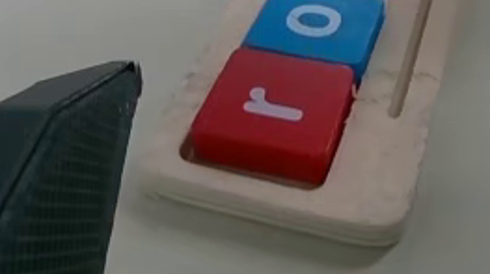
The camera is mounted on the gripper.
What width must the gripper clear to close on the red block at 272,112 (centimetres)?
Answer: 3.4 cm
